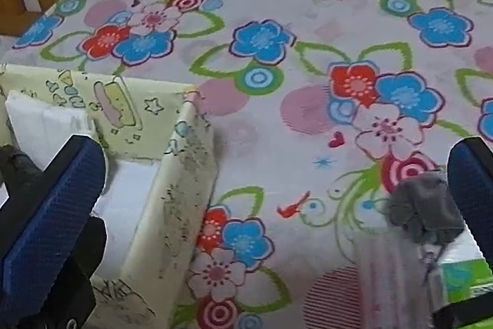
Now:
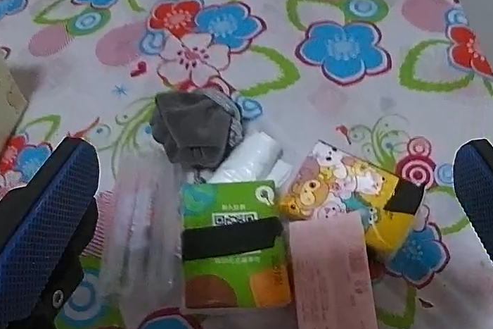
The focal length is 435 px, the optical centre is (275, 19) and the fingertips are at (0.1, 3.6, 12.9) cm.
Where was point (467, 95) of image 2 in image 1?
out of view
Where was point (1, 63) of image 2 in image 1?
[209, 136]
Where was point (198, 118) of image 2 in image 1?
[441, 201]
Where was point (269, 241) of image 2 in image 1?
out of view
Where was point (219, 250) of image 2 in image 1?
[478, 316]
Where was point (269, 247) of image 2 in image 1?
out of view
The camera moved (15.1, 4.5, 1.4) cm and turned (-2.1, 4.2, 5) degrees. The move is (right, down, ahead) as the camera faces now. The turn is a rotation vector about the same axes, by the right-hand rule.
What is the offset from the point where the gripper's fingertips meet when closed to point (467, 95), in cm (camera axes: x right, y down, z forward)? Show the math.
Same point in image 1: out of view, so can't triangulate
Estimated depth ≈ 31.1 cm
Right of the camera ≈ 15.0 cm
Down from the camera ≈ 5.9 cm
From the fingertips = (right, down, depth) - fingertips = (15.0, 5.9, 31.1) - (0.1, 3.6, 12.9) = (14.9, 2.3, 18.2) cm
Between the fingers? no
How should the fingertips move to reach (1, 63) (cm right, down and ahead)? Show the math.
Same point in image 1: (209, 136)
Lens distortion: too large to triangulate
Estimated depth ≈ 28.9 cm
Right of the camera ≈ -21.4 cm
Down from the camera ≈ 3.4 cm
From the fingertips = (right, down, depth) - fingertips = (-21.4, 3.4, 28.9) - (0.1, 3.6, 12.9) = (-21.5, -0.2, 16.0) cm
Between the fingers? no
